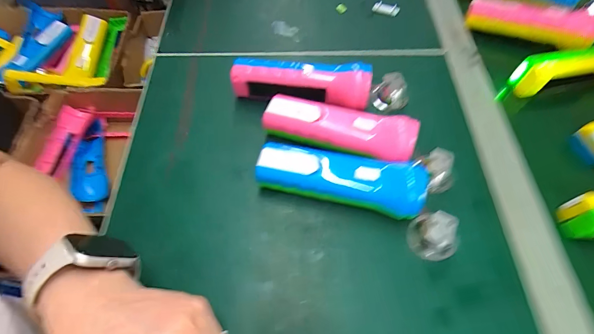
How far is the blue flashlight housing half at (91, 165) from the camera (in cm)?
52.8
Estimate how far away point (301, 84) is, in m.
0.338
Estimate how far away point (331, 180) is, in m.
0.285
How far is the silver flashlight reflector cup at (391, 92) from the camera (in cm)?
37.1
